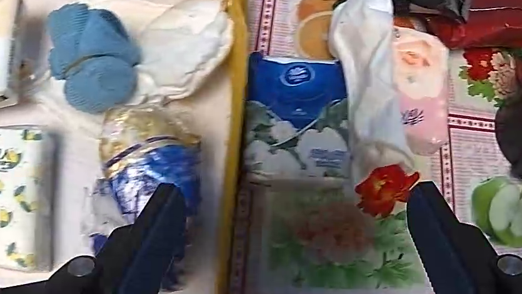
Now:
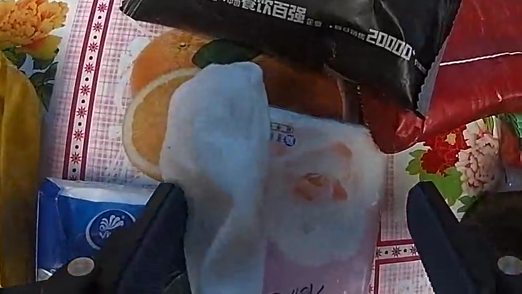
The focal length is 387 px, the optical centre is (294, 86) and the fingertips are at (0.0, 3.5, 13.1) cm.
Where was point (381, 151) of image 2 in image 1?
[445, 46]
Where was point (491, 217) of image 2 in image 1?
[515, 101]
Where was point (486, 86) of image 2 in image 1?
[499, 21]
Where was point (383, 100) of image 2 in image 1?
[442, 23]
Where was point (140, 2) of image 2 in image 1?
out of view
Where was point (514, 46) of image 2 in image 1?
[515, 4]
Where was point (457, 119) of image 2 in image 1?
[485, 39]
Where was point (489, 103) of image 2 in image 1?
[503, 29]
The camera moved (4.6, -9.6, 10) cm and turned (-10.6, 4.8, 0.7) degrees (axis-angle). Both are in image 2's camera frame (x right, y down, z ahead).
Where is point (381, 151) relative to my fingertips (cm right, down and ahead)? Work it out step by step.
Match in image 1: (445, 46)
Lens distortion: small
With the camera's turn undone = (445, 46) rotated by (10.6, -4.8, -0.7) degrees = (413, -28)
Parallax in y = -28 - 151 = -179 px
Pixels from centre = -28 - 86 = -114 px
Depth = (focal length * move down - pixels from centre * move ahead) / parallax = (387 * (-9.6) - (-114) * 10) / (-179) = (-3715.2 - (-1140)) / (-179) = -2575.2 / (-179) = 14.4 cm
Right of the camera = (x - centre x) * depth / focal length = (381 - 294) * 14.4 / 387 = 3.2 cm
Down from the camera = (y - centre y) * depth / focal length = (151 - 86) * 14.4 / 387 = 2.4 cm
From the fingertips = (right, down, depth) - fingertips = (3.2, 2.4, 14.4) - (0.0, 3.5, 13.1) = (3.2, -1.1, 1.3) cm
Between the fingers? no
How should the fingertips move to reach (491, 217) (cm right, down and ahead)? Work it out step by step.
Match in image 1: (515, 101)
Lens distortion: too large to triangulate
Estimated depth: about 14.9 cm
Right of the camera: about 8.7 cm
Down from the camera: about 5.8 cm
From the fingertips = (right, down, depth) - fingertips = (8.7, 5.8, 14.9) - (0.0, 3.5, 13.1) = (8.7, 2.3, 1.8) cm
Between the fingers? no
